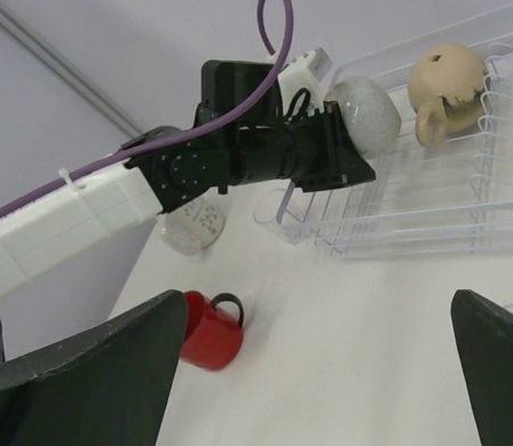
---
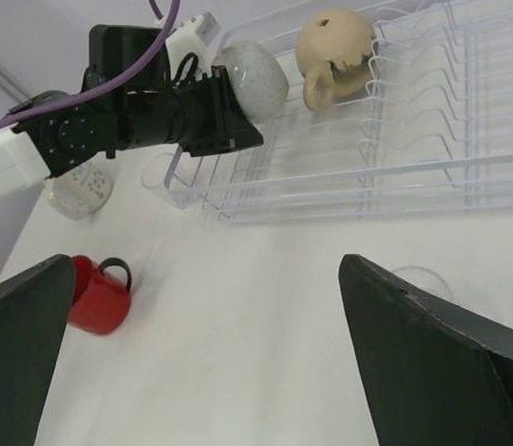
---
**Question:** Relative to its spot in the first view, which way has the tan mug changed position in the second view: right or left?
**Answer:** Left.

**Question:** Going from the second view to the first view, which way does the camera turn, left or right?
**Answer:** Left.

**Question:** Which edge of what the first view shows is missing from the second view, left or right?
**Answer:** Left.

